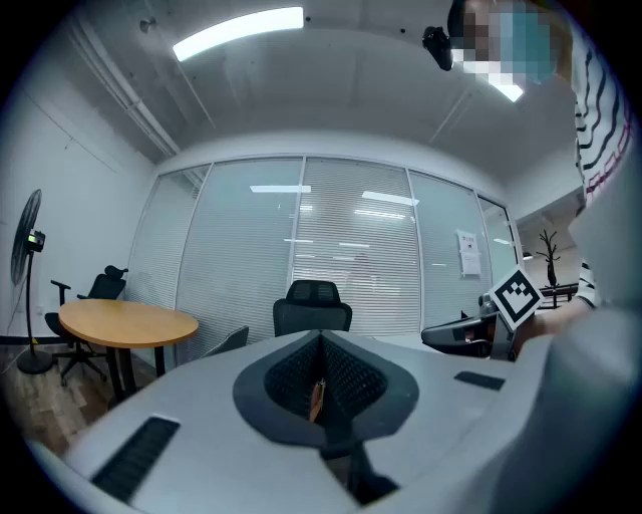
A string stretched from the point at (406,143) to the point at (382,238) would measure 1394 millimetres.
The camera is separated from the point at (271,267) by 1158 millimetres.
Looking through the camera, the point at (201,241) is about 1189 millimetres away.
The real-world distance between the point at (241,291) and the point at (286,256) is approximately 462 millimetres.
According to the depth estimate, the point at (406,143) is 1467 millimetres from the camera.
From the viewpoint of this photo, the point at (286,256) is 1179 millimetres away.
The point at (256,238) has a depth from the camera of 1205 millimetres.
